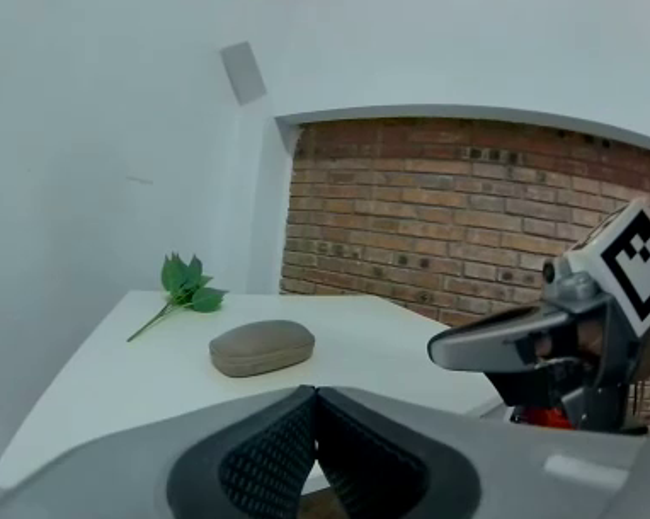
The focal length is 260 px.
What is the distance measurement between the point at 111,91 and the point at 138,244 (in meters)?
0.442

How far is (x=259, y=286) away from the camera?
3.348 feet

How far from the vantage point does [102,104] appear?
48.1cm

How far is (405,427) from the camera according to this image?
0.068 metres

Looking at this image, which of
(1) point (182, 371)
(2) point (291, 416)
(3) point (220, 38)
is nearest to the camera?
(2) point (291, 416)

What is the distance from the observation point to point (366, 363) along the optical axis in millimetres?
412

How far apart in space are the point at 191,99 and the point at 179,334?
0.779 metres

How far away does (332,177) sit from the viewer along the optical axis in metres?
1.020

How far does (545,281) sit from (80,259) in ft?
2.866

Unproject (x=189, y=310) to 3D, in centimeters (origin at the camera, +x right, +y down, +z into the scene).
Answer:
(-30.5, 11.5, 53.1)

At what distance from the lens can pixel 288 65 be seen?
899 millimetres

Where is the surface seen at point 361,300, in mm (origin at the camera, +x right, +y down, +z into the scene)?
(124, 138, 856)

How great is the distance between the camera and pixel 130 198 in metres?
0.614

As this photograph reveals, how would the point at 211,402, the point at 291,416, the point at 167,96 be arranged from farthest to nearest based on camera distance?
the point at 167,96 > the point at 211,402 > the point at 291,416

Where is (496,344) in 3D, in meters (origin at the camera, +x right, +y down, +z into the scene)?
(0.108, 0.053, 0.141)

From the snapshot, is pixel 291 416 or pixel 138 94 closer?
pixel 291 416

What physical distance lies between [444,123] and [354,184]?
1.360 ft

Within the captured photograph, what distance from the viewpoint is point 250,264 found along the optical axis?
96.0 cm

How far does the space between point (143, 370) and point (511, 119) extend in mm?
1151

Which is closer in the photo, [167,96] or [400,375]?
[400,375]

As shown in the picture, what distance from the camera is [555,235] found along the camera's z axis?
2.329 feet

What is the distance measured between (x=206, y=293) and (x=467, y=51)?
107.2 cm
